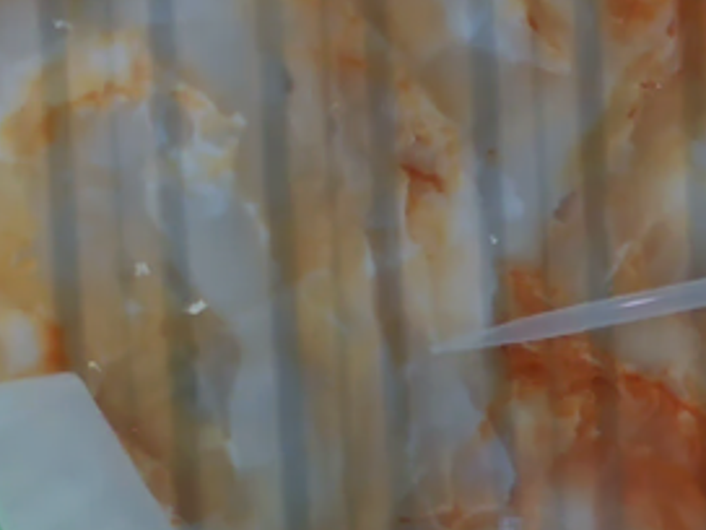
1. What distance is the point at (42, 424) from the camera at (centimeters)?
Approximately 40.8 centimeters.
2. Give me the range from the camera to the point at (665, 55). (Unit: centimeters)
Approximately 43.7 centimeters.
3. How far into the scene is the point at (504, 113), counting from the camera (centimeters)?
Approximately 44.4 centimeters.
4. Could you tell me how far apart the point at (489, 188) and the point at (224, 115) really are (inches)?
Approximately 4.1 inches.
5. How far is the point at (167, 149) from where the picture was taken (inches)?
Approximately 18.1 inches.
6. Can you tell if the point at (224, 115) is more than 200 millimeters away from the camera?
Yes.
